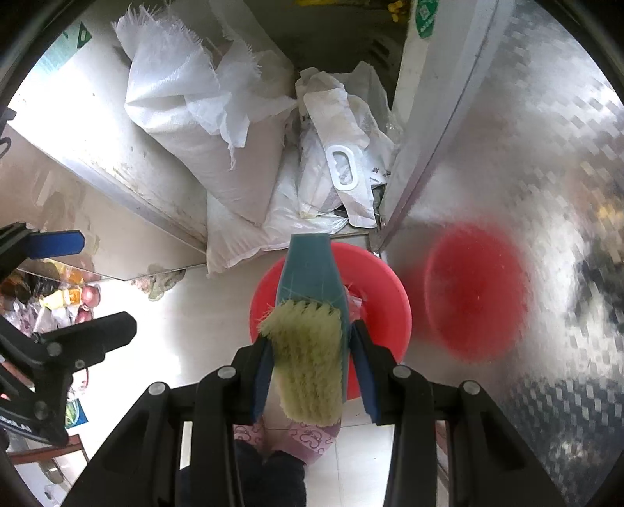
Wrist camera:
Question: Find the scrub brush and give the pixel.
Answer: (309, 332)

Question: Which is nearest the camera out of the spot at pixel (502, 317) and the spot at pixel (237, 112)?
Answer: The spot at pixel (502, 317)

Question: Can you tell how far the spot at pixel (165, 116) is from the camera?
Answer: 18.4 cm

